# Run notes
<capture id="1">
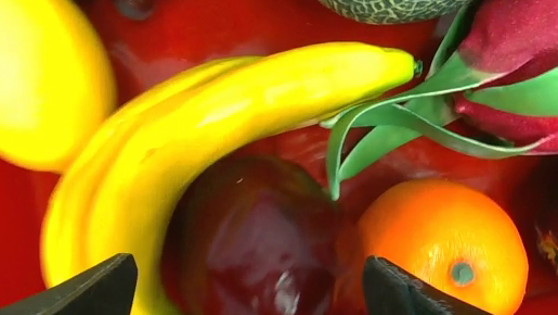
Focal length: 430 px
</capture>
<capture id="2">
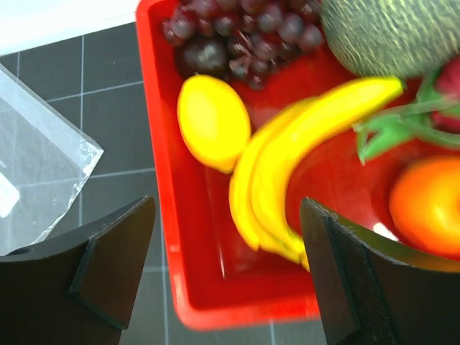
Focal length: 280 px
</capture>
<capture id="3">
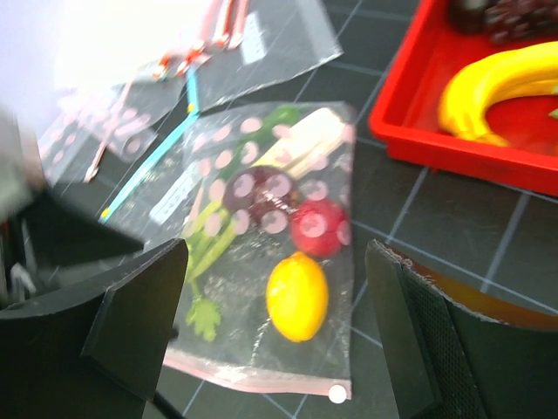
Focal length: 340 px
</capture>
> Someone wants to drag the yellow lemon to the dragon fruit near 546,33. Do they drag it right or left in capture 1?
right
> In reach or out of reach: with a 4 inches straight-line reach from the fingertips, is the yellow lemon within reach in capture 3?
no
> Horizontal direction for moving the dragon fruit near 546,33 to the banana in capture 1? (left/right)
left
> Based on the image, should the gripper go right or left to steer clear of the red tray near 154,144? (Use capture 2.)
right
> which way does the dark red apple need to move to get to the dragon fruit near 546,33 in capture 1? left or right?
right
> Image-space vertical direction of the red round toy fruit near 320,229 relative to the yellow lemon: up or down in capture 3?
up
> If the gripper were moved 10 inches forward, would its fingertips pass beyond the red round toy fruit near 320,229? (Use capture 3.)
yes
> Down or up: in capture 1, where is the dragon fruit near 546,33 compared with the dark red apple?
up
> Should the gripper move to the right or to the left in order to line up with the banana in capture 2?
right
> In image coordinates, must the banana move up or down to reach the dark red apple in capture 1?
down
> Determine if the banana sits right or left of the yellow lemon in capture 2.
right
